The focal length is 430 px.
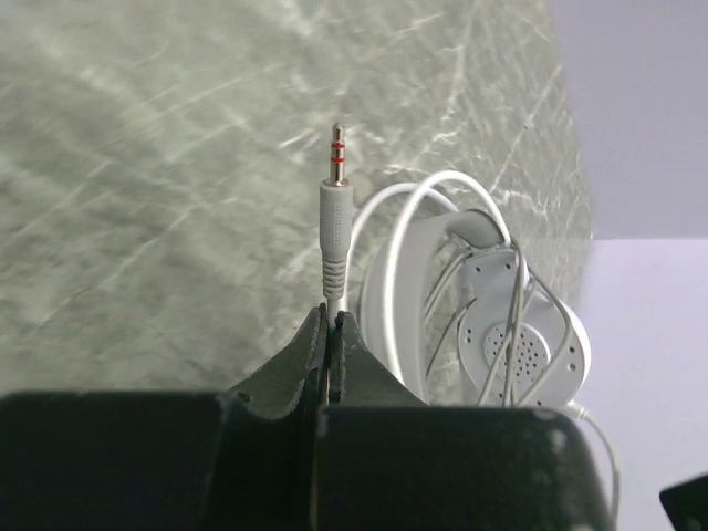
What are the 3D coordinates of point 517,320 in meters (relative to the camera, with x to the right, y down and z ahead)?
(0.109, 0.034, 0.285)

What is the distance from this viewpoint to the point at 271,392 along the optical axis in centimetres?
8.1

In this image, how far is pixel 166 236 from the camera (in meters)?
0.166

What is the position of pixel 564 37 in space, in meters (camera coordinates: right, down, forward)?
(0.275, -0.299, 0.554)

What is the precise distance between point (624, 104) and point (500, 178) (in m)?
0.319

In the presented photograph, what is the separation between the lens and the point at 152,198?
6.35 inches

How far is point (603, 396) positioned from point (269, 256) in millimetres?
692

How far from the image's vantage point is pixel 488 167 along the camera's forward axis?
1.332 feet

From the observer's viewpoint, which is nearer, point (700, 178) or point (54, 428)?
point (54, 428)

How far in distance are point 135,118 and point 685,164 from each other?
756mm

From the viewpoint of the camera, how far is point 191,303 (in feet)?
0.577

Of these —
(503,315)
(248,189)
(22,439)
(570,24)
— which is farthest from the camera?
(570,24)

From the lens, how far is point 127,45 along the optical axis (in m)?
0.152

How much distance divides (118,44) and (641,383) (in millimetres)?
794

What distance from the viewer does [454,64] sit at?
0.344 meters

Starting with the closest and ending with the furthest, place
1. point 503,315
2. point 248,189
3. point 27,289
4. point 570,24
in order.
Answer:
point 27,289
point 248,189
point 503,315
point 570,24

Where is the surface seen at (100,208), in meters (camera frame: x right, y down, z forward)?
(-0.087, -0.021, 0.147)

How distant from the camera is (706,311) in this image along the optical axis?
0.683 m

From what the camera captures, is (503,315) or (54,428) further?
(503,315)

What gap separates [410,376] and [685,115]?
0.609 m

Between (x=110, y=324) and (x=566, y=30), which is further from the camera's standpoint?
(x=566, y=30)

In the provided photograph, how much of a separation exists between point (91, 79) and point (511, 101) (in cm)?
40.8

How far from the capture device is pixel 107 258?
0.150 m
